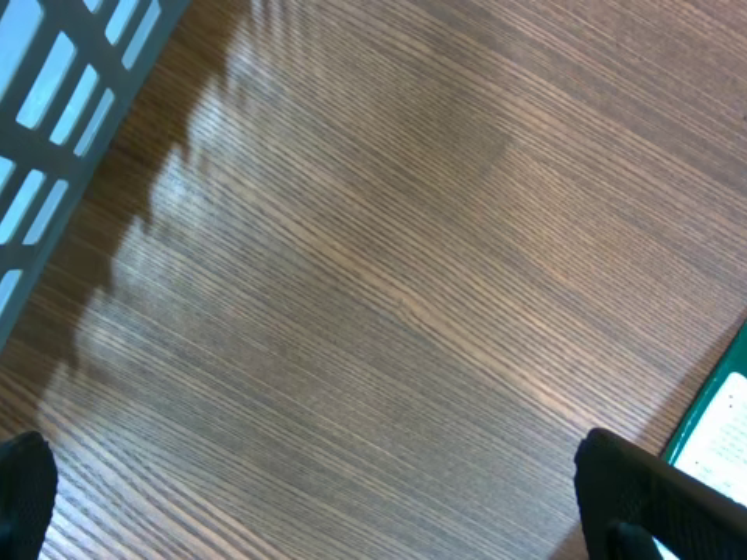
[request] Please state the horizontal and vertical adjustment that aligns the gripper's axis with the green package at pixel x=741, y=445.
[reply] right 200 millimeters / down 101 millimeters
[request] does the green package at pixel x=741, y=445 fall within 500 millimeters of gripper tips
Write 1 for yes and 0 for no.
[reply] 1
